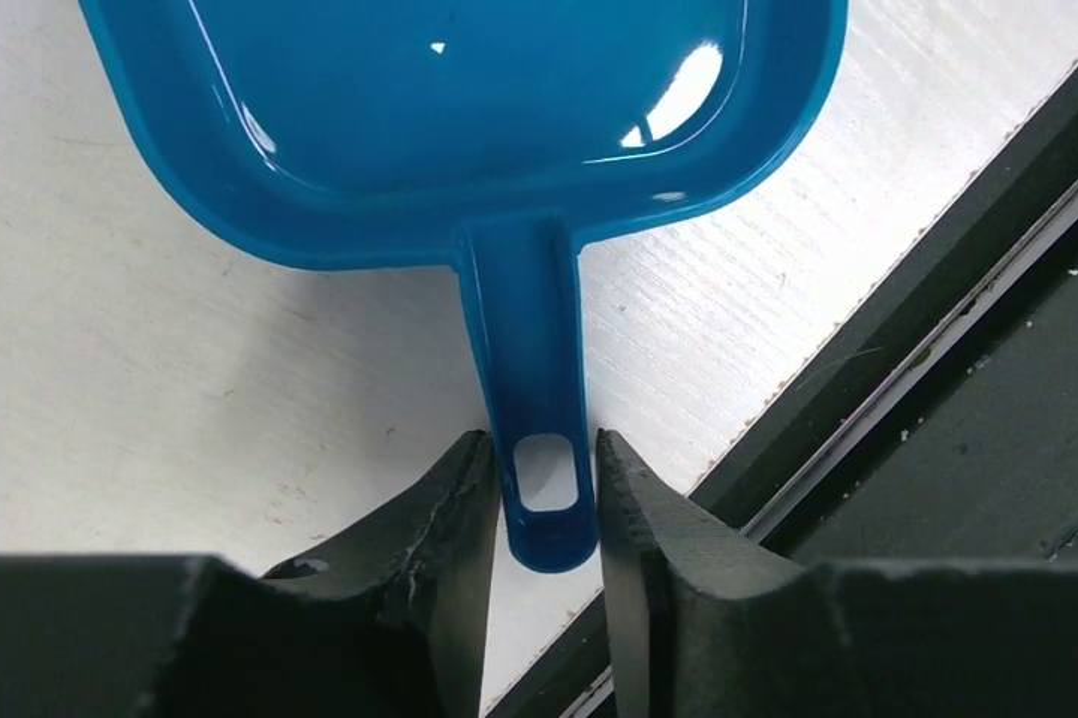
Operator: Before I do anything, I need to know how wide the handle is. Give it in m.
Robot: 0.019m
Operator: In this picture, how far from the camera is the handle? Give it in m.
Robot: 0.114m
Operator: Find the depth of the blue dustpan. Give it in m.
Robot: 0.124m
